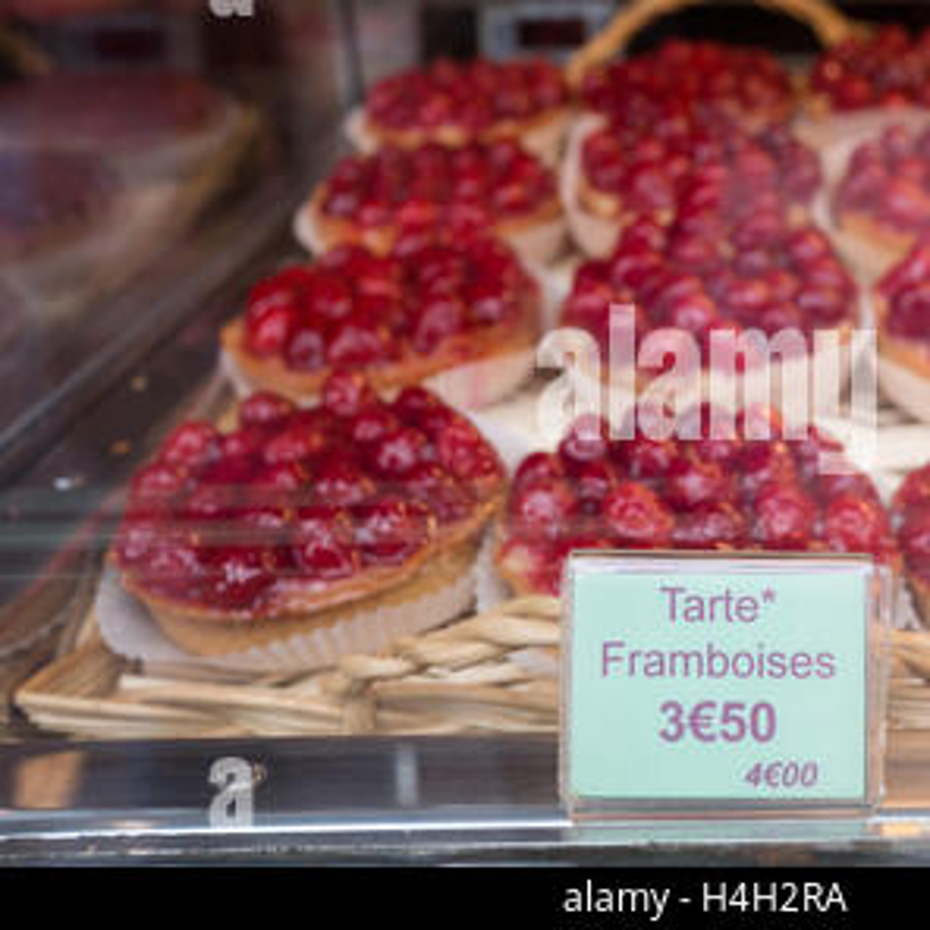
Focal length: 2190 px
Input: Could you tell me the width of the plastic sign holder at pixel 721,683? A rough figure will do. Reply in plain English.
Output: About 7 cm.
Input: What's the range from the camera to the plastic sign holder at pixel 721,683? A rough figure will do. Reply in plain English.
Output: Maybe 45 cm.
